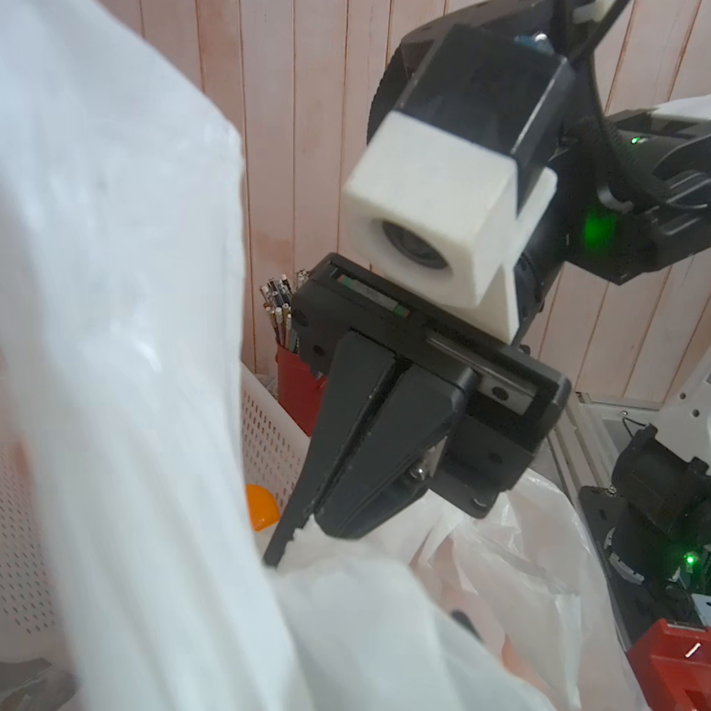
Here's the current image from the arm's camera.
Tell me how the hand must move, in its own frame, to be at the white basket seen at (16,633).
Left by 0.218 m, down by 0.183 m, forward by 0.130 m
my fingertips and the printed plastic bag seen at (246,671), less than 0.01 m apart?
No
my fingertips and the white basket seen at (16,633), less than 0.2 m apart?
No
